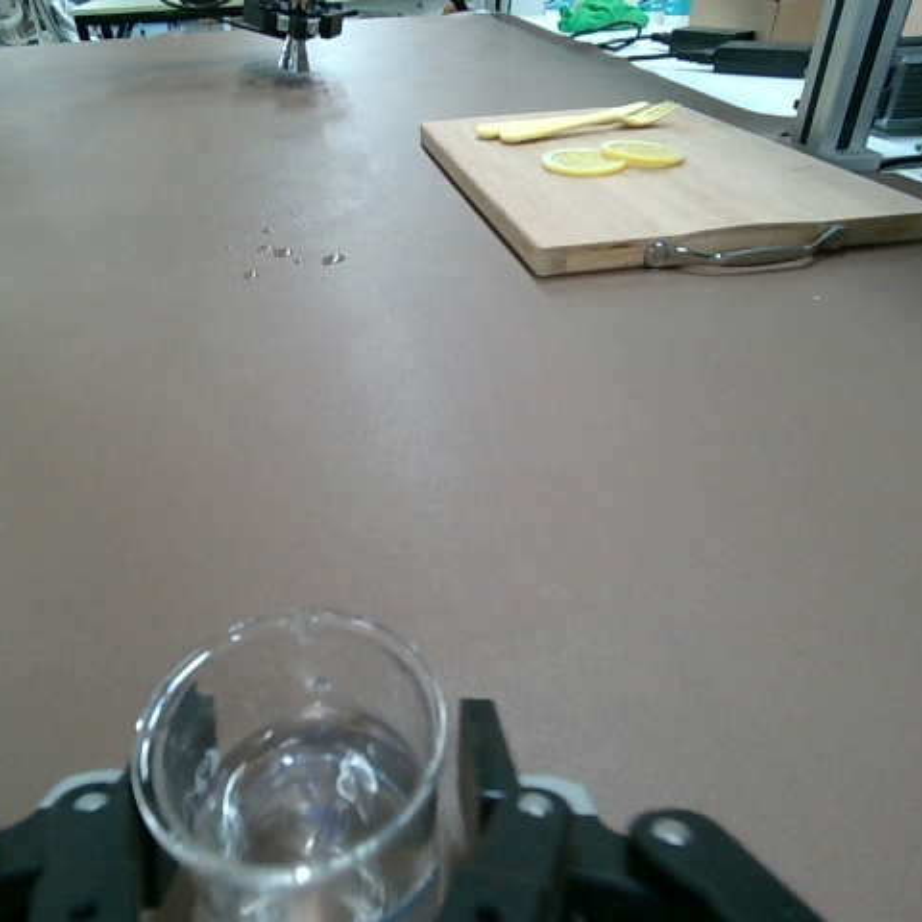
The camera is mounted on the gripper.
Question: How far does the wooden cutting board at pixel (688, 193) sit from the gripper fingertips? I need it in inches. A rough figure will do.
Answer: Approx. 16 inches

